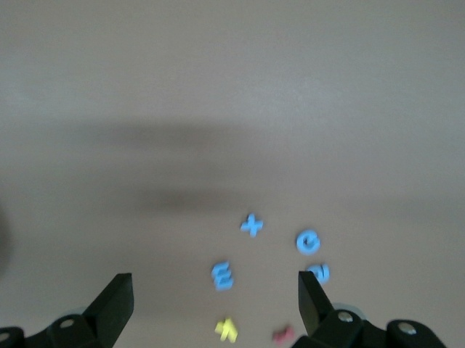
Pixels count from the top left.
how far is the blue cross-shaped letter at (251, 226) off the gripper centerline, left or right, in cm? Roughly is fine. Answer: 4 to the right
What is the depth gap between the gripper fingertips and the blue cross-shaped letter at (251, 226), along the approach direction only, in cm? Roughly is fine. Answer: 24
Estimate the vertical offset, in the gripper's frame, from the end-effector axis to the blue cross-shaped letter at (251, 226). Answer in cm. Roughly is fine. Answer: 4 down
